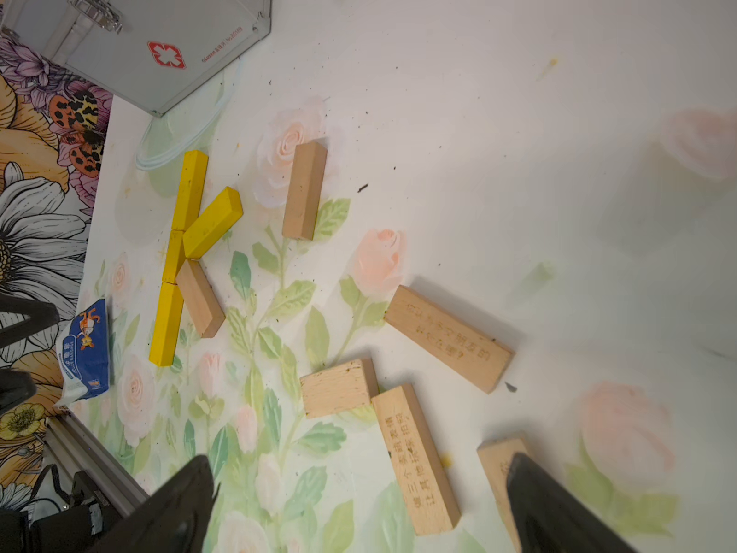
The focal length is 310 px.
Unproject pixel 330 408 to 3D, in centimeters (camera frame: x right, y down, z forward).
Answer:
(-2.8, 8.9, 22.1)

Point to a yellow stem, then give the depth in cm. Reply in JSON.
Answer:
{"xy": [169, 307], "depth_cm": 35.5}

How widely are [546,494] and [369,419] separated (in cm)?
15.8

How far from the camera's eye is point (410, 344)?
210 mm

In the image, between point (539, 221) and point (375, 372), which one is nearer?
point (539, 221)

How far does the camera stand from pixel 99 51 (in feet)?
1.162

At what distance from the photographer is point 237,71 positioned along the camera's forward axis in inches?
14.40

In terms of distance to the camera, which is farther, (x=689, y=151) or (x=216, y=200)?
(x=216, y=200)

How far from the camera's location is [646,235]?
15.5 cm

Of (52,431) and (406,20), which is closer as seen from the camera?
(406,20)

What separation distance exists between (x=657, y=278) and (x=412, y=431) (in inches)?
5.70

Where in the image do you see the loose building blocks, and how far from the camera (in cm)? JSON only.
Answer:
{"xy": [448, 338], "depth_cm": 18.3}

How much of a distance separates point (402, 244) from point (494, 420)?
0.387 feet

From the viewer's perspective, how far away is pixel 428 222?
214 mm

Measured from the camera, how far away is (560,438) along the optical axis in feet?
0.523

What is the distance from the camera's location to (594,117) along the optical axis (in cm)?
17.3

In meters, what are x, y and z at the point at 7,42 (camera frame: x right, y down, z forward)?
(-0.620, -0.375, 0.524)

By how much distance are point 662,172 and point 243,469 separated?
0.356 m

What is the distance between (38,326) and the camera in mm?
217
